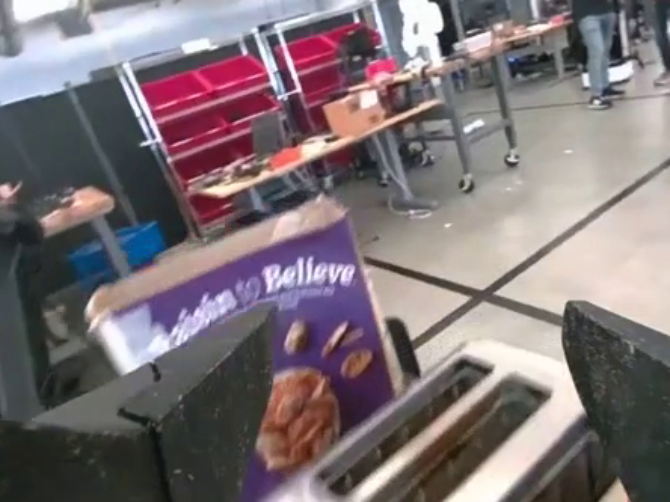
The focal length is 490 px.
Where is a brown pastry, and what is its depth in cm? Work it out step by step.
Location: (358, 361)
Edges: (343, 376), (369, 350)
Span in pixels = sqrt((369 - 343)^2 + (376 - 350)^2) = 37 px
Real span ≈ 3.2 cm
Distance = focal length * real span / span in pixels = 490 * 3.2 / 37 = 42.4 cm
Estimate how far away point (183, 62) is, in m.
4.062
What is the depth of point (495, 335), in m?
1.897
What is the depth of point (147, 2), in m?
4.269
